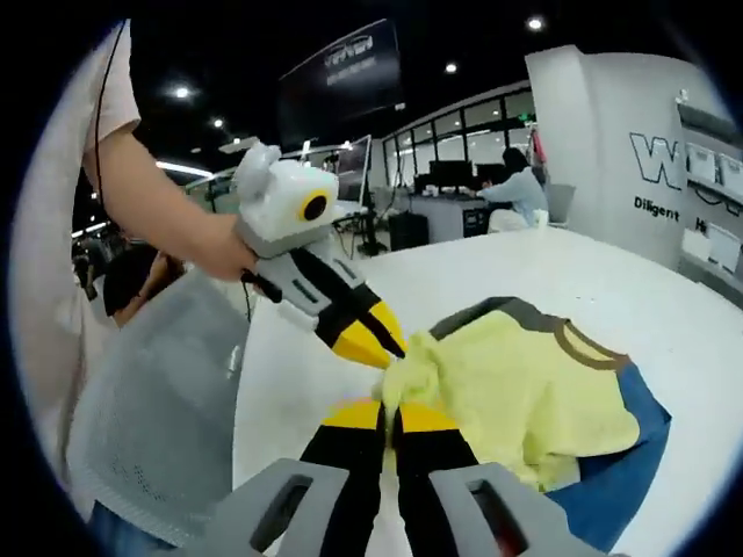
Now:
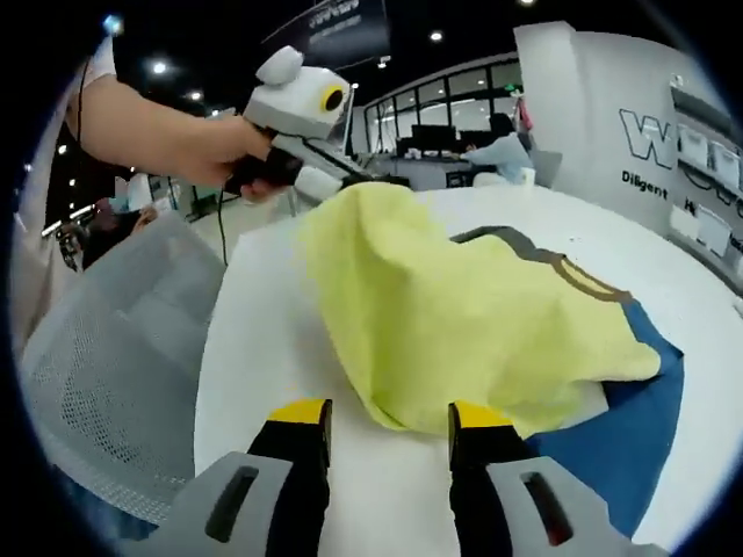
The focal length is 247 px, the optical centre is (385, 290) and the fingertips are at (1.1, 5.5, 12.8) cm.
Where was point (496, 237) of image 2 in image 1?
[501, 312]
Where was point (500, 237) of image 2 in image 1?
[505, 311]
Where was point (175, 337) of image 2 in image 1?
[200, 383]
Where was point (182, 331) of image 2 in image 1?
[207, 378]
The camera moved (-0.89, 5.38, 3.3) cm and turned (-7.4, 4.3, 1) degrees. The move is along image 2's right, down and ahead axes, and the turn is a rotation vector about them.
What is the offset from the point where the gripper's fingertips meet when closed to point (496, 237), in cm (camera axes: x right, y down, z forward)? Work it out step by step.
Same point in image 1: (501, 312)
Lens distortion: too large to triangulate
Depth by eye ≈ 29.1 cm
Right of the camera ≈ 14.4 cm
Down from the camera ≈ -6.9 cm
Offset = (right, down, depth) − fingertips = (14.4, -6.9, 29.1) − (1.1, 5.5, 12.8) = (13.3, -12.4, 16.3) cm
Would the fingertips close on that exact spot? no
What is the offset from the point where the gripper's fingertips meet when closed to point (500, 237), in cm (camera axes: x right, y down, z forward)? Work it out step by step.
Same point in image 1: (505, 311)
Lens distortion: too large to triangulate
Depth by eye ≈ 29.6 cm
Right of the camera ≈ 15.3 cm
Down from the camera ≈ -7.1 cm
Offset = (right, down, depth) − fingertips = (15.3, -7.1, 29.6) − (1.1, 5.5, 12.8) = (14.2, -12.6, 16.8) cm
Would the fingertips close on that exact spot? no
